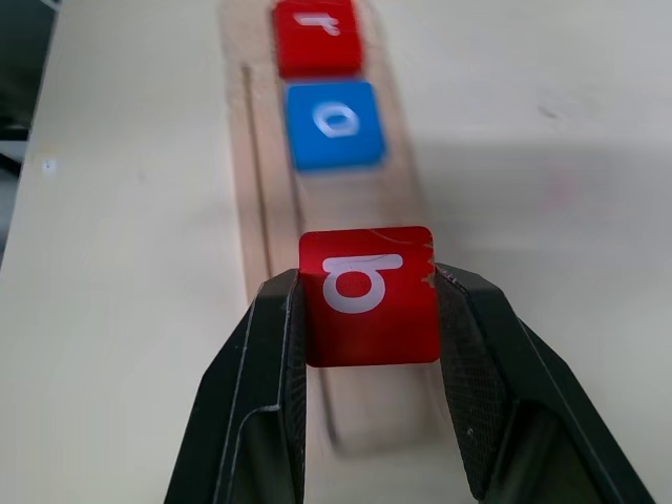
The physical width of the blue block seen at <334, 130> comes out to 3.2 centimetres.
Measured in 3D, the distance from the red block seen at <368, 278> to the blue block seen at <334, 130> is 6.8 centimetres.
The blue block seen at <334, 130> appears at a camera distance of 14.4 centimetres.
